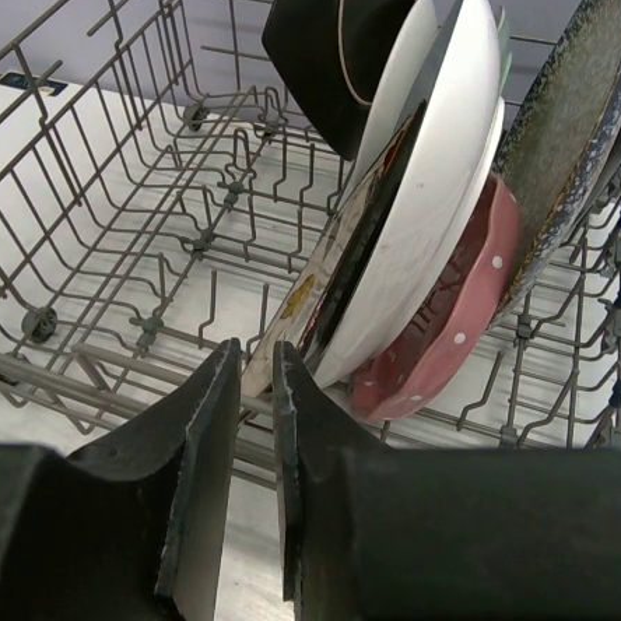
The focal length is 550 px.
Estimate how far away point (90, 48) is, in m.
0.734
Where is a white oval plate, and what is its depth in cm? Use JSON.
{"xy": [456, 81], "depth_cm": 20.1}
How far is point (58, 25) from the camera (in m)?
0.725
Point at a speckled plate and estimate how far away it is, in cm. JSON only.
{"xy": [555, 146], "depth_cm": 37.4}
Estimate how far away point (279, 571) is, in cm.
39.2
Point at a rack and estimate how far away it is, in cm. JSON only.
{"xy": [125, 232], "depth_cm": 60.0}
